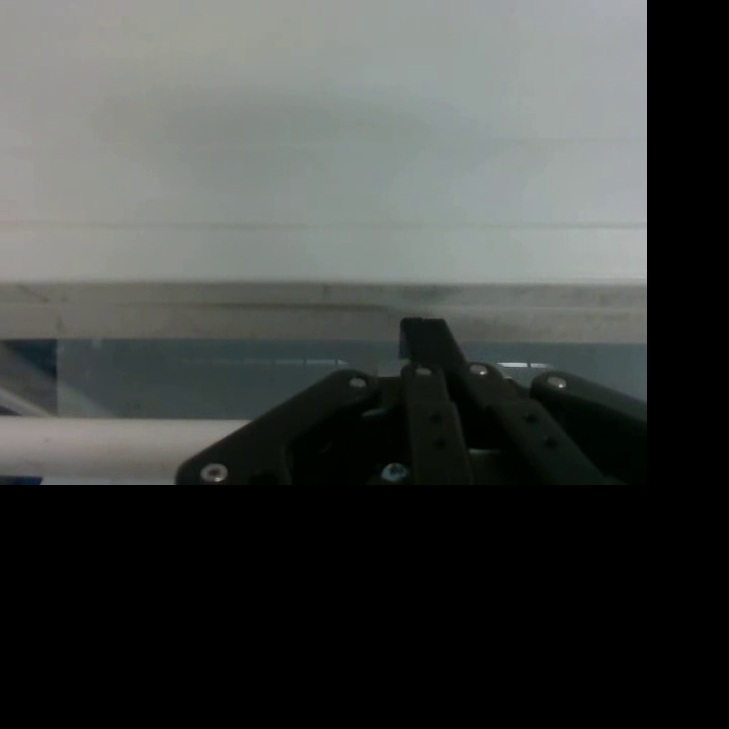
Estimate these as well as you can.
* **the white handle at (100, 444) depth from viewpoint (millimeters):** 190
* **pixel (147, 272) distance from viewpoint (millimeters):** 196
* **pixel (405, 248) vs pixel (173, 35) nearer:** pixel (405, 248)
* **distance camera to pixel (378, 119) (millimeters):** 220
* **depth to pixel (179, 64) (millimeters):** 236
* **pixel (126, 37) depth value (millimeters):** 243
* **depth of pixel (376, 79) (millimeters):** 227
